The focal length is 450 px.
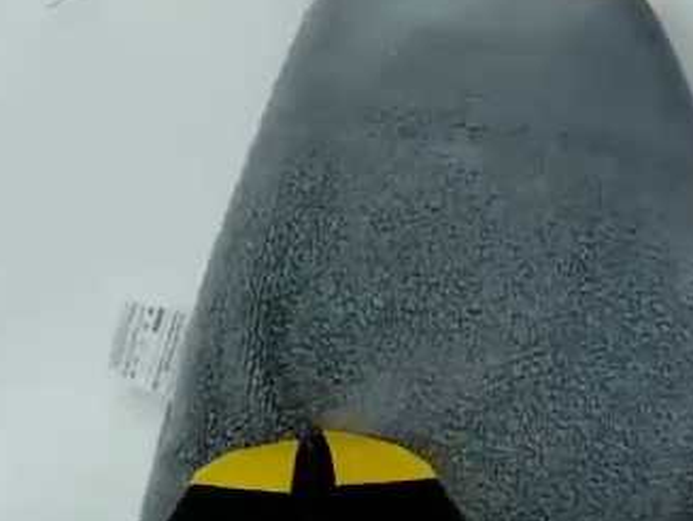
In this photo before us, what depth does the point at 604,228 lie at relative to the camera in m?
0.129

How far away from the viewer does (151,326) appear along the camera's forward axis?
0.496ft

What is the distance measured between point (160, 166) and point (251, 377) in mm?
113

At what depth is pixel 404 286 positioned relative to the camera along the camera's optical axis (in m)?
0.129

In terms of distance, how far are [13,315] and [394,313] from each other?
169 mm

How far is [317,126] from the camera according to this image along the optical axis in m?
0.158

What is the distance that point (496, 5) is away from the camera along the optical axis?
181 millimetres

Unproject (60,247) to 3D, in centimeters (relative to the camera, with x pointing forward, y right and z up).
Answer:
(17.5, -12.9, 0.4)

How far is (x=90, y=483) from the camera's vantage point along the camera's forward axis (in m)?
0.129

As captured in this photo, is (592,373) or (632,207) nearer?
(592,373)

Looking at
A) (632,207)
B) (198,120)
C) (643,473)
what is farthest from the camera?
(198,120)

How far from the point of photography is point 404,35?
0.177 metres

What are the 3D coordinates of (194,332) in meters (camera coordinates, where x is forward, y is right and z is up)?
(0.129, -0.045, -0.022)

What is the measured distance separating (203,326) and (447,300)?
0.234 feet

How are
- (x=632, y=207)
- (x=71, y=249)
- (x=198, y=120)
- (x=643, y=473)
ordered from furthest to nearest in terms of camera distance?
(x=198, y=120), (x=71, y=249), (x=632, y=207), (x=643, y=473)

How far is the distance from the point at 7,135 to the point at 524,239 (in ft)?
0.979

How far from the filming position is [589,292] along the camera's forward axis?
0.121 m

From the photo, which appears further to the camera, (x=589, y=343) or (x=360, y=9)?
(x=360, y=9)

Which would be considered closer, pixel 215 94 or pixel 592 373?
pixel 592 373

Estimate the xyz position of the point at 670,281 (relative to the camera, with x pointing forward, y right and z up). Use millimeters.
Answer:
(120, 106, -9)

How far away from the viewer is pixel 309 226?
0.459 ft

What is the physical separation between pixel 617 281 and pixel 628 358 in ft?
0.080

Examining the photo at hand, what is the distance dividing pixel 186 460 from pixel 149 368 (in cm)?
4.5
